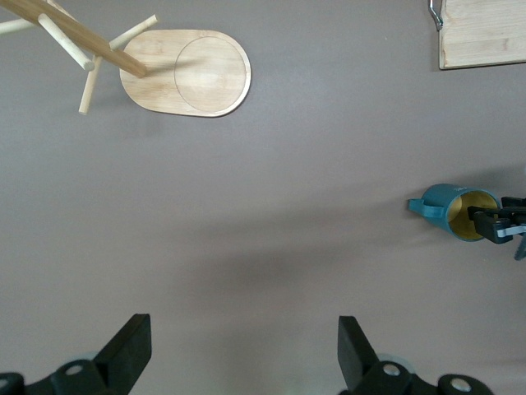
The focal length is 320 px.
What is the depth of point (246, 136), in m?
0.552
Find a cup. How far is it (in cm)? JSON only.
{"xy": [445, 203], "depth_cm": 48.4}
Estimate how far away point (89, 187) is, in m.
0.573
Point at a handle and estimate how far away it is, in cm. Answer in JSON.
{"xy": [428, 211], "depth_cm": 48.7}
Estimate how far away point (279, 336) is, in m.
0.617
